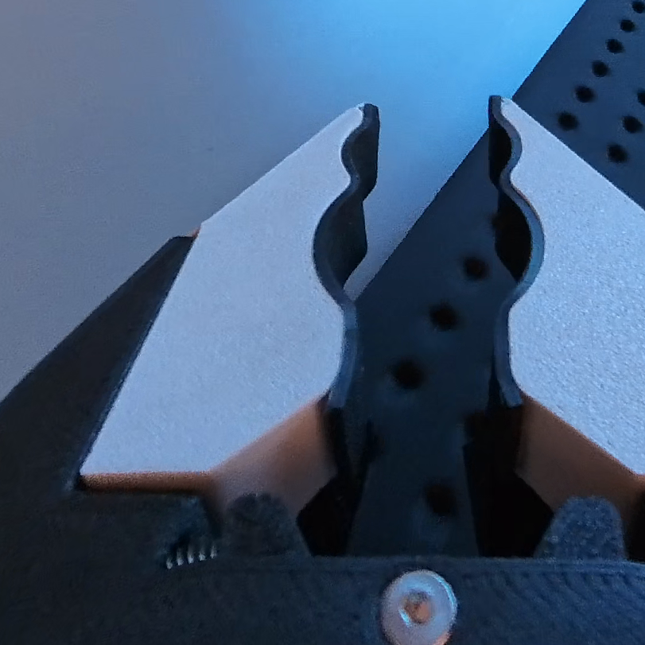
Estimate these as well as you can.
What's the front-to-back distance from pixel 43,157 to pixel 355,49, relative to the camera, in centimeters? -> 4.1
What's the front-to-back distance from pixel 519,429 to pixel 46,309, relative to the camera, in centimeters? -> 12.5
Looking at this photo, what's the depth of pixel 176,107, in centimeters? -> 23.0
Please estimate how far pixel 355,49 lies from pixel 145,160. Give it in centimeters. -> 10.0
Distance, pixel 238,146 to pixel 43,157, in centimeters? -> 6.0
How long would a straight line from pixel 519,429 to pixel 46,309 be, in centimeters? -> 15.9
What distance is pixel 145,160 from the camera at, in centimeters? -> 22.0
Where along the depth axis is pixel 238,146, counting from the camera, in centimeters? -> 22.8
